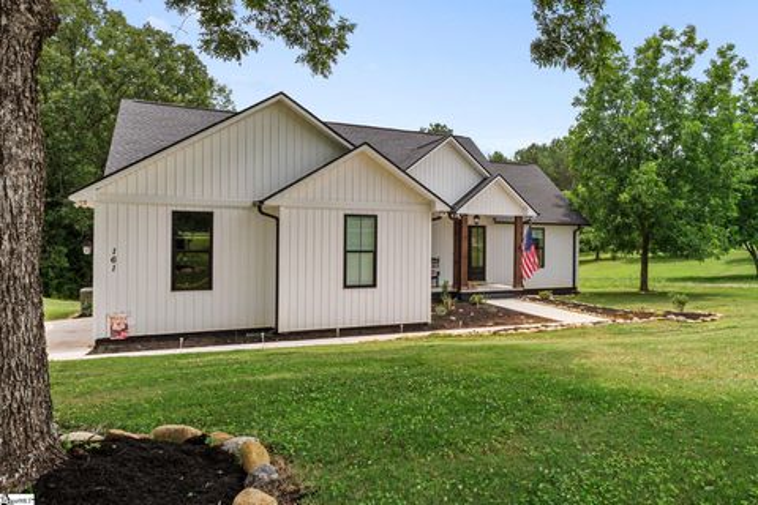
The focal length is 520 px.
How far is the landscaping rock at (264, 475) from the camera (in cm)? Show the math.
Edges: (245, 481), (278, 471)
True span ≈ 23.6 cm
Apparent span = √((278 − 245)² + (481 − 471)²) = 34 px
Distance from the camera = focal length × true span ÷ apparent span = 520 × 23.6 ÷ 34 = 360.9 cm
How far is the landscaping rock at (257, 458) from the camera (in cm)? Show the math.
Edges: (253, 439), (253, 473)
True span ≈ 24.4 cm
Apparent span = 473 − 439 = 34 px
Distance from the camera = focal length × true span ÷ apparent span = 520 × 24.4 ÷ 34 = 373.2 cm
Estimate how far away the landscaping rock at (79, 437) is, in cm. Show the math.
Edges: (60, 439), (103, 436)
True span ≈ 33.6 cm
Apparent span = √((103 − 60)² + (439 − 436)²) = 43 px
Distance from the camera = focal length × true span ÷ apparent span = 520 × 33.6 ÷ 43 = 406.3 cm
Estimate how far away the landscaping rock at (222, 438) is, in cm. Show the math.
Edges: (208, 436), (233, 436)
True span ≈ 20.4 cm
Apparent span = 233 − 208 = 25 px
Distance from the camera = focal length × true span ÷ apparent span = 520 × 20.4 ÷ 25 = 424.3 cm
